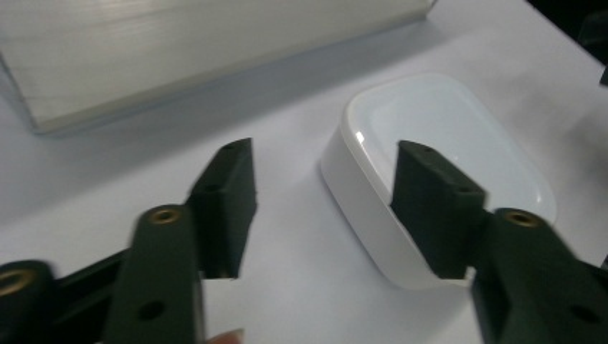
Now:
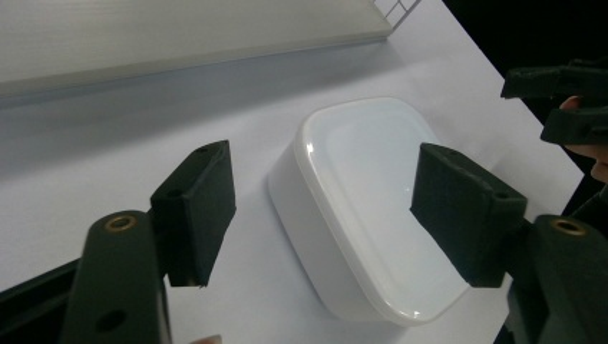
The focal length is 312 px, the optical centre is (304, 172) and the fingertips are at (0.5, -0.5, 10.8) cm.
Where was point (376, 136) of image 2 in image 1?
[419, 110]
